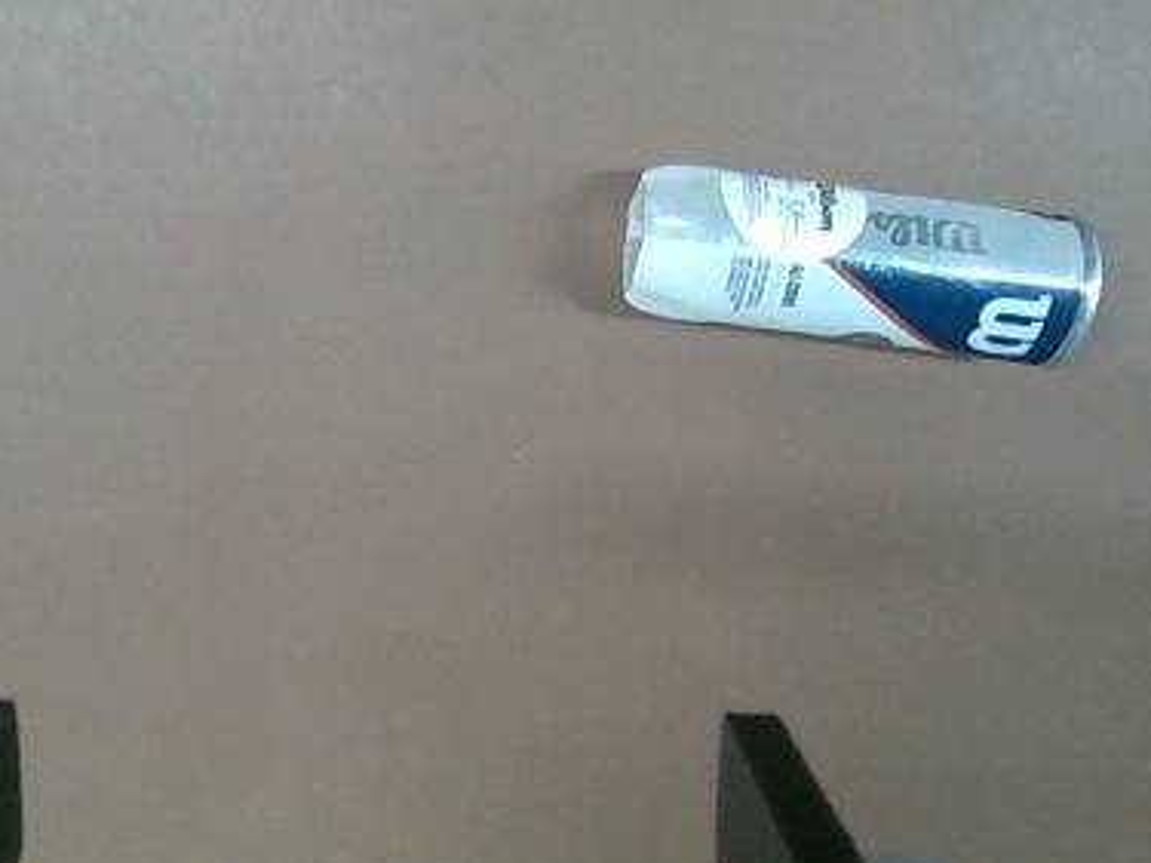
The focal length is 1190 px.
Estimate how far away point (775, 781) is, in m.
0.13
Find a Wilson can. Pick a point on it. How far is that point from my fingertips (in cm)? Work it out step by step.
Where the fingertips would meet: at (370, 779), depth ≈ 16.4 cm
Wilson can: at (759, 253), depth ≈ 55.1 cm
Ahead = object depth − fingertip depth = 55.1 − 16.4 = 38.7 cm
Right of the fingertips ≈ 15.6 cm
Down from the fingertips ≈ -9.8 cm
Distance = √(ahead² + right² + down²) = √(38.7² + 15.6² + (-9.8)²) = 42.9 cm
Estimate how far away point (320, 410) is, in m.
0.65
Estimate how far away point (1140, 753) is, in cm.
66.2
